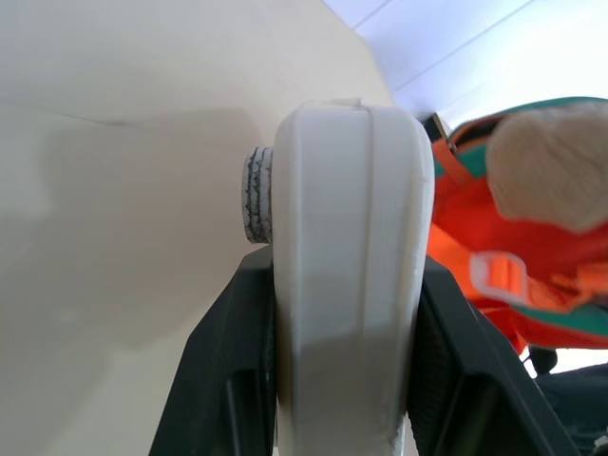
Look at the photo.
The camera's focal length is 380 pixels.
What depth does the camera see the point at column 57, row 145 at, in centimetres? 15.1 cm or so.
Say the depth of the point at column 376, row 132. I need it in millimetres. I'd estimate 65 mm.
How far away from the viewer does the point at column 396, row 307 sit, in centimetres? The camera is 6.5 cm from the point at column 396, row 307.
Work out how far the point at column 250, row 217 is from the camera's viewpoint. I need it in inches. Roughly 3.1 in from the viewpoint.
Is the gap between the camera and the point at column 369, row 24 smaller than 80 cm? yes
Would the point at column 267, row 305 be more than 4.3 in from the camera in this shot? no
